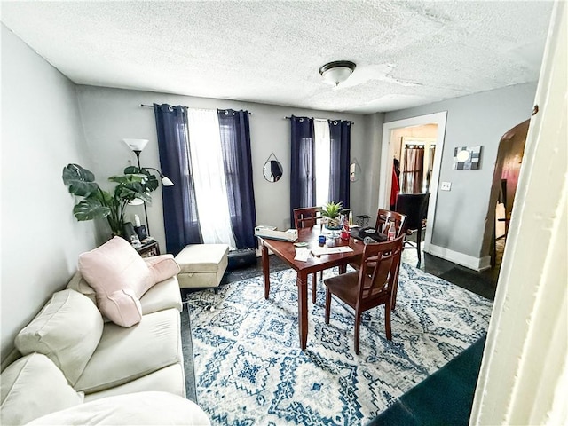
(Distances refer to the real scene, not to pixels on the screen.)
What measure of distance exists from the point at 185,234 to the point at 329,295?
210 centimetres

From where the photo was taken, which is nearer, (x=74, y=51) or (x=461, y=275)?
(x=74, y=51)

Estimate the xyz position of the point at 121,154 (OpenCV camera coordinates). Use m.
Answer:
(-1.95, -0.69, 2.70)

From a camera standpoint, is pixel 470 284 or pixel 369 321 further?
pixel 470 284

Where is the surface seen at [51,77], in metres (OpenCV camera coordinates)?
(-1.99, -1.16, 1.94)

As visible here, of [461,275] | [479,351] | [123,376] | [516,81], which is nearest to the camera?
[123,376]

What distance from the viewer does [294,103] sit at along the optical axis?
3299 millimetres

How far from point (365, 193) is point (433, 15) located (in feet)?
11.0

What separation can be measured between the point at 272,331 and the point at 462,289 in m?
2.24

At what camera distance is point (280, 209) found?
3754 mm

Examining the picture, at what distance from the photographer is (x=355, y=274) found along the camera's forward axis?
2.05 m

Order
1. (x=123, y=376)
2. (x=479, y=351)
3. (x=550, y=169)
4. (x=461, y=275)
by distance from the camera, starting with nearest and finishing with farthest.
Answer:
(x=550, y=169) → (x=123, y=376) → (x=479, y=351) → (x=461, y=275)

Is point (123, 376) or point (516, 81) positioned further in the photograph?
point (516, 81)

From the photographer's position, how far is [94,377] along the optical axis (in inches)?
45.8

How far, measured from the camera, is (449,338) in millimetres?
1884

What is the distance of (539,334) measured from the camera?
0.35 meters

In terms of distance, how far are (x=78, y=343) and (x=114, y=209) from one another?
1605 millimetres

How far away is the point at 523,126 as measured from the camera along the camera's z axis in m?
2.61

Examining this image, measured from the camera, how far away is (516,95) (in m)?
2.55

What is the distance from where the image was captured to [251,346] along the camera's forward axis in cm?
185

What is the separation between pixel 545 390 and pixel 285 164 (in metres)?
3.49

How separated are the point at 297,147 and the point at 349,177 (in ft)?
3.92

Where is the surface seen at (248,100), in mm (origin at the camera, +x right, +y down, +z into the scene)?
(-491, -1572, 3166)
